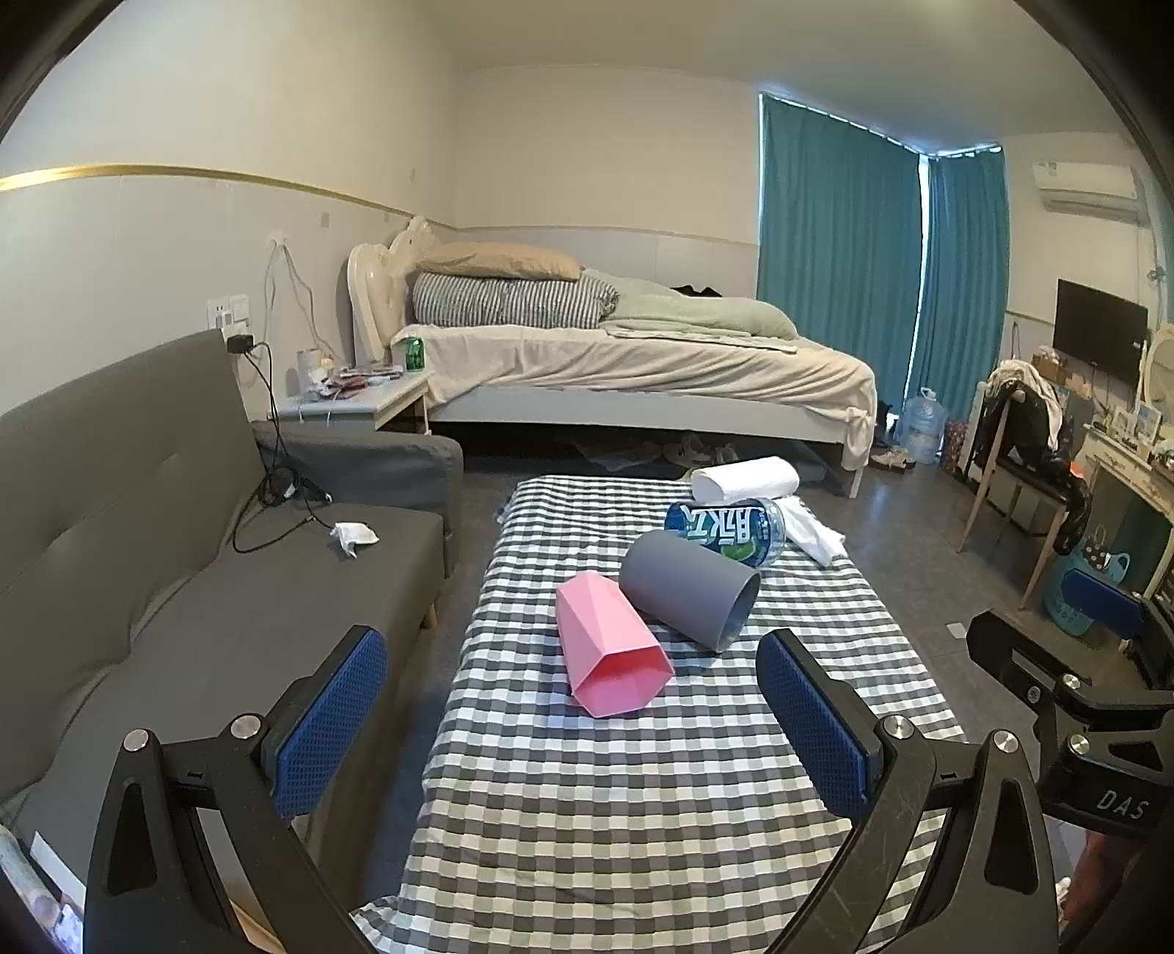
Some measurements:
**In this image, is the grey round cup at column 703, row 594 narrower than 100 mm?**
yep

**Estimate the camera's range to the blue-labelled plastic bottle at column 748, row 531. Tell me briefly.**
That's 404 mm.

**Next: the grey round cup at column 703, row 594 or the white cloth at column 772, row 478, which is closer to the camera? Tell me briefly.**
The grey round cup is in front.

